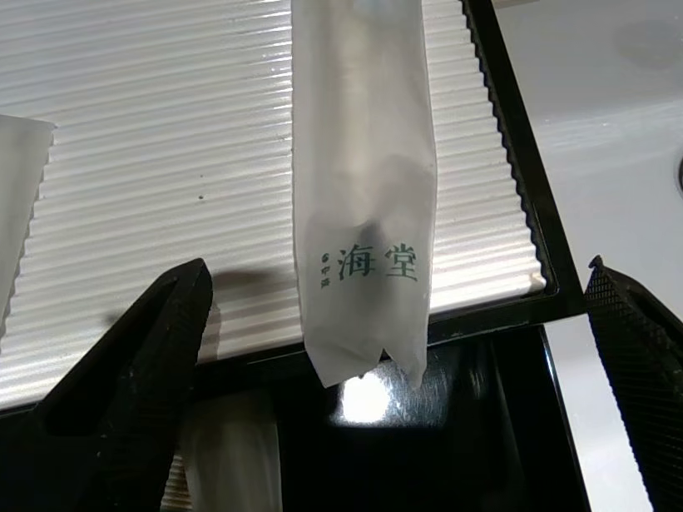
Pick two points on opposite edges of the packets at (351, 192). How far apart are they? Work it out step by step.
Actual size ≈ 3.8 cm
Endpoints: (293, 193), (436, 192)
Size in pixels = √((436 − 293)² + (193 − 192)²) = 143 px
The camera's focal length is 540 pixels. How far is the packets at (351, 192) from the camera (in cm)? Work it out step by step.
Distance from the camera = focal length × actual size / size in pixels = 540 × 3.8 / 143 = 14.3 cm
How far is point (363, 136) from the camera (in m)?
0.143
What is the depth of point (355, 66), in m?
0.150
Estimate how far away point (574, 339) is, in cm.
33.8
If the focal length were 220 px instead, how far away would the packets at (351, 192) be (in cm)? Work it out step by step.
Distance from the camera = focal length × actual size / size in pixels = 220 × 3.8 / 143 = 5.8 cm
